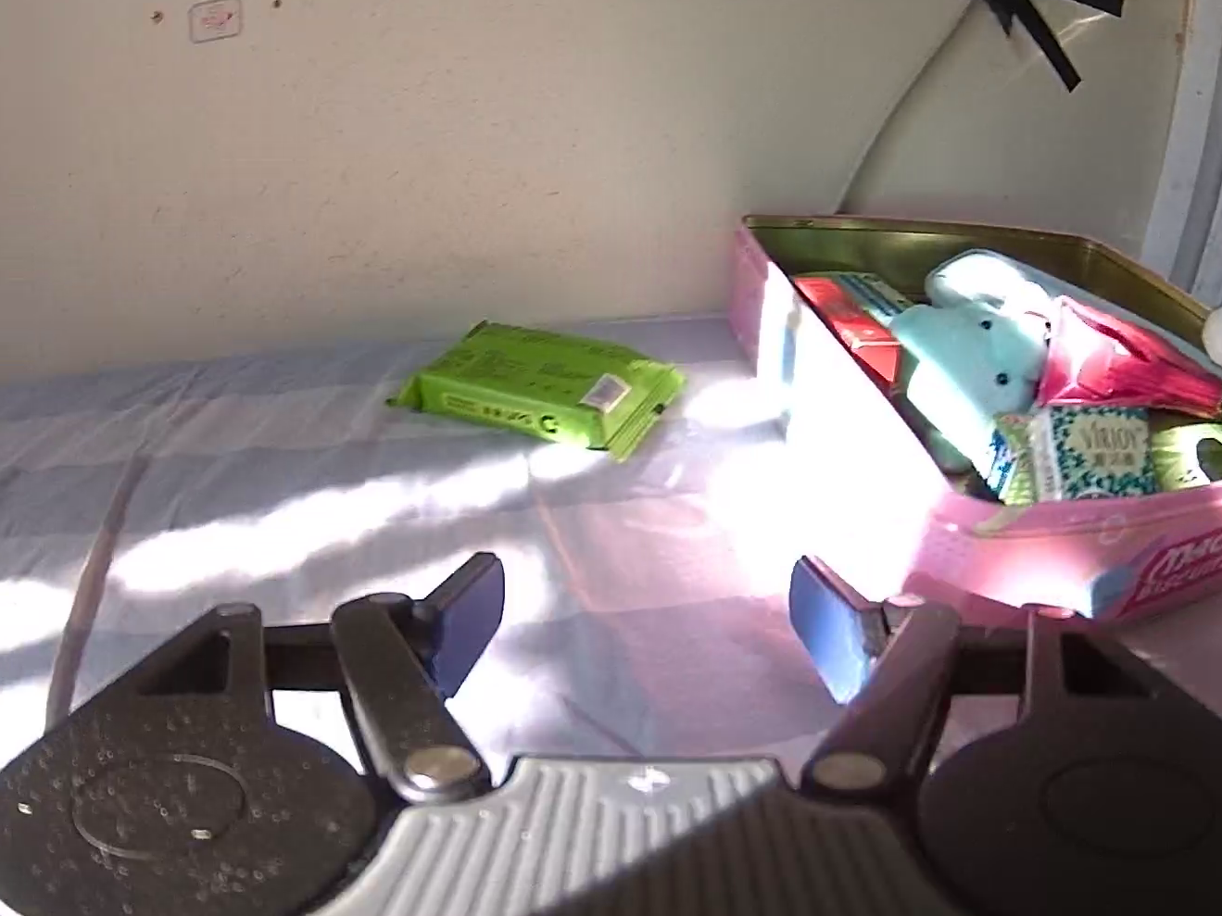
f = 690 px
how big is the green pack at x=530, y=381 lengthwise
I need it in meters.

About 0.117 m.

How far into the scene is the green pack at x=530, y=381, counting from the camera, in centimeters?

About 33.0 cm.

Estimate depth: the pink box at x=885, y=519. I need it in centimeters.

About 21.8 cm.

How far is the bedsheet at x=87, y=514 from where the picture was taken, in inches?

About 10.0 in.

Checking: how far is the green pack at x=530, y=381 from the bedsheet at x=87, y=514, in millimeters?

About 240 mm.

